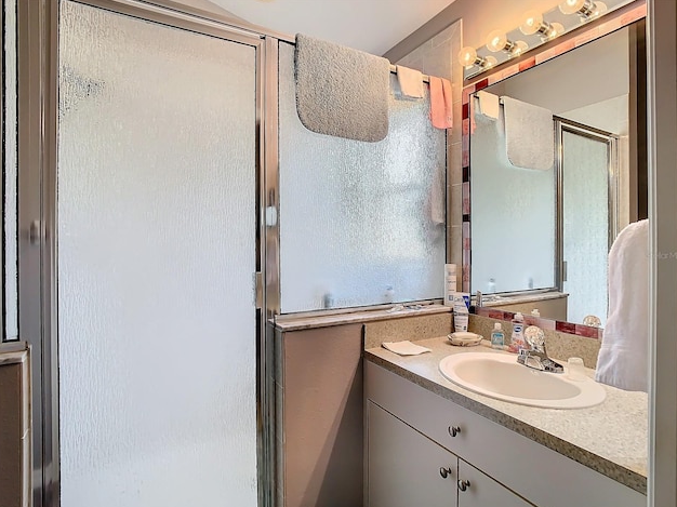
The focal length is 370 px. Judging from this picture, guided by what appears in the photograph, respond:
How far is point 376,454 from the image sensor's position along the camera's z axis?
1433 millimetres

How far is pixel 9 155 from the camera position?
1.04 metres

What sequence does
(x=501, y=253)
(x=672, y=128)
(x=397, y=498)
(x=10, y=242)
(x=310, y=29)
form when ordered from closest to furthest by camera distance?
(x=672, y=128) → (x=10, y=242) → (x=397, y=498) → (x=501, y=253) → (x=310, y=29)

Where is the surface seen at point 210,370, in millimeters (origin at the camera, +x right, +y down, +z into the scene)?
(-464, 424, 1343)

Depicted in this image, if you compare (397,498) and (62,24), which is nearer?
(62,24)

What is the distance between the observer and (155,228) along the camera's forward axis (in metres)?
1.24

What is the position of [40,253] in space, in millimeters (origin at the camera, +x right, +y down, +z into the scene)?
(-864, 0, 1079)

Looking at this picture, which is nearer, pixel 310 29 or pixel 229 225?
pixel 229 225

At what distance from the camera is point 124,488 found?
1.24m

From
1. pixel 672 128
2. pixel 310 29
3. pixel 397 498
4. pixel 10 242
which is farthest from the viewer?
pixel 310 29

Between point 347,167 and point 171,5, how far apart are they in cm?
82

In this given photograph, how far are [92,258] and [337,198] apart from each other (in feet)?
2.93

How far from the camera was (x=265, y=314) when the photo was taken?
55.6 inches

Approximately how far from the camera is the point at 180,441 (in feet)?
4.30

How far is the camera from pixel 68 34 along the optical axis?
1.12 m

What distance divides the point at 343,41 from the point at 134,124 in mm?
1492

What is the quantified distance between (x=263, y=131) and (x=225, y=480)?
1.32 m

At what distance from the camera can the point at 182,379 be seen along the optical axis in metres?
1.30

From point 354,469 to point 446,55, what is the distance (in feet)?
6.45

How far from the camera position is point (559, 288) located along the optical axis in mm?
1399

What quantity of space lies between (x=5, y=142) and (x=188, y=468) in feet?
3.90

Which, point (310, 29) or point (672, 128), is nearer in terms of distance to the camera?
point (672, 128)

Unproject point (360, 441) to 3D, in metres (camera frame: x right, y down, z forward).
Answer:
(0.09, 0.77, 1.51)
